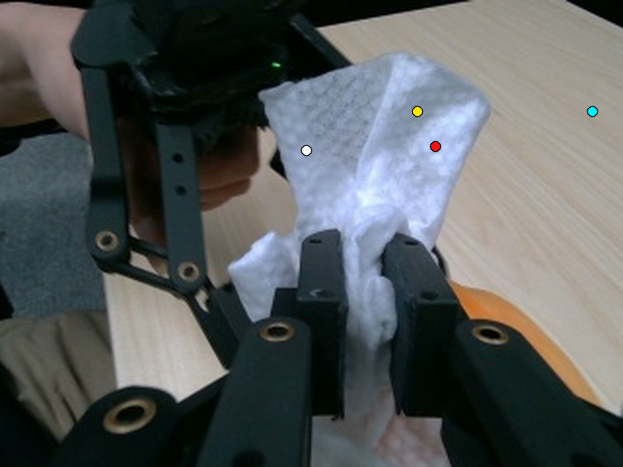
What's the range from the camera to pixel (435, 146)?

10.4 cm or so.

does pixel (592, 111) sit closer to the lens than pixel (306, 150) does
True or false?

False.

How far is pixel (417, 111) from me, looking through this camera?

About 10.6 cm.

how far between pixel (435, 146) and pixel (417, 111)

That's roughly 1.0 cm.

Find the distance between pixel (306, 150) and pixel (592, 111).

About 38.0 cm, straight-line.

